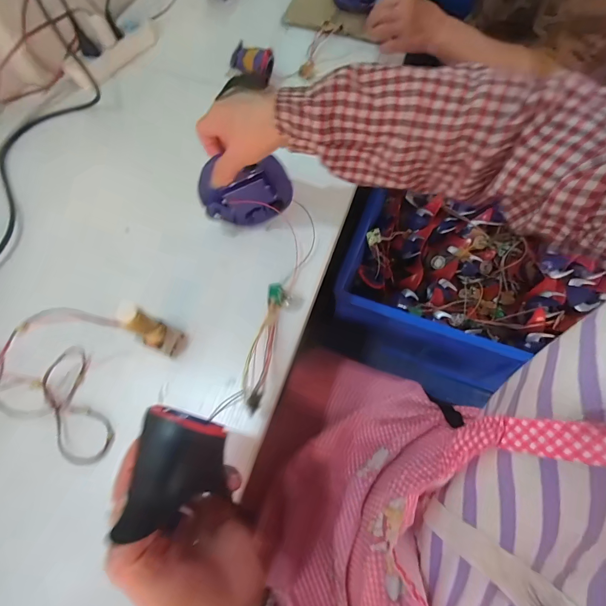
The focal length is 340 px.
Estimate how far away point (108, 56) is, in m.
0.572
